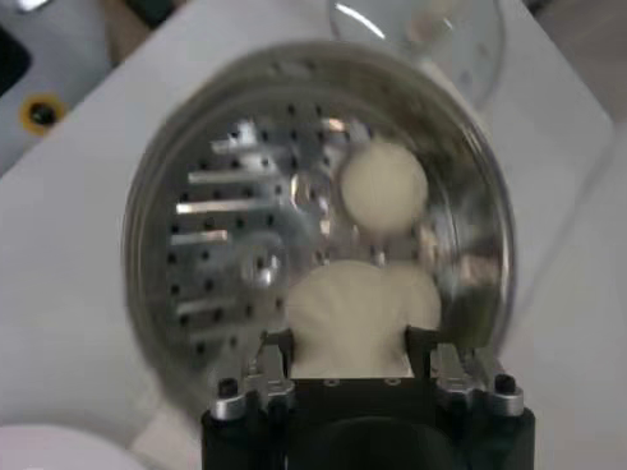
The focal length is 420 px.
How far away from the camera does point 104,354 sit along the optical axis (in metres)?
0.438

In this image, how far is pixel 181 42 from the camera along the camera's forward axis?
0.481 metres

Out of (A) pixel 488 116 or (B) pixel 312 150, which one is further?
(A) pixel 488 116

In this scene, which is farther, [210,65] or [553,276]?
[553,276]

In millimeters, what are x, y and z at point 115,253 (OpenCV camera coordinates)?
(-204, 19, 446)

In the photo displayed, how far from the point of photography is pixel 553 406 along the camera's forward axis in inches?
18.85

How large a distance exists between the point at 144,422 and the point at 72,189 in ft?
0.821

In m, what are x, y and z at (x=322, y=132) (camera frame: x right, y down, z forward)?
(0.008, -0.087, 0.361)

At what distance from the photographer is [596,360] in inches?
18.63

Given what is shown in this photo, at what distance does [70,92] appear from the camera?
0.899 metres

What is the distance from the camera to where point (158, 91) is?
470mm

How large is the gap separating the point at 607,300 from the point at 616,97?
50.0 cm

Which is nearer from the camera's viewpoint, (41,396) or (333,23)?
(41,396)

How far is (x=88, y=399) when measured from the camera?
1.414 ft

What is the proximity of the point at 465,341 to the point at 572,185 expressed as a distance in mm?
466

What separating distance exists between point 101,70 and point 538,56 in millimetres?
859

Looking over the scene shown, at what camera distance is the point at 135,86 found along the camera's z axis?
46.3 cm
